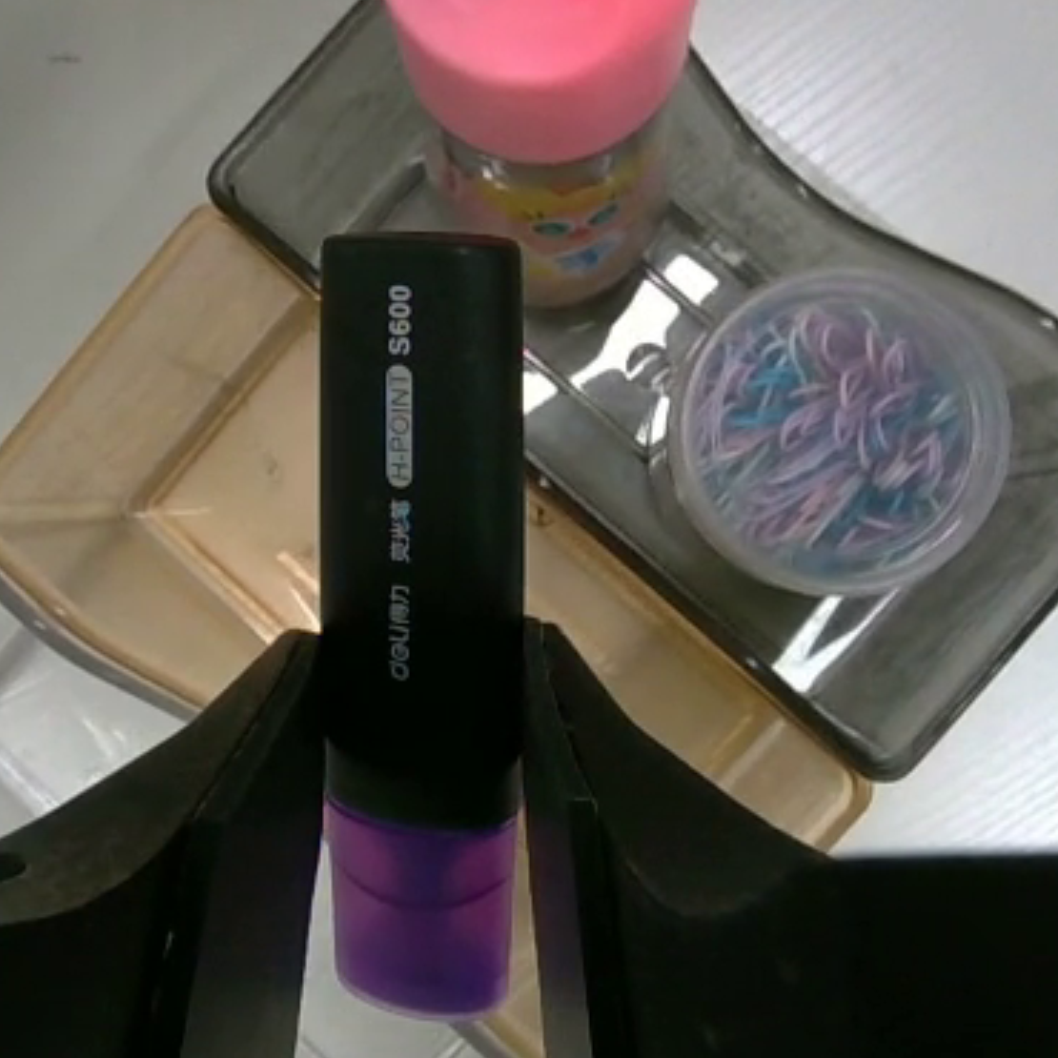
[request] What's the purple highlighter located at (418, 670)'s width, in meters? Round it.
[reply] 0.02 meters
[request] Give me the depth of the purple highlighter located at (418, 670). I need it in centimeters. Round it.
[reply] 13 centimeters
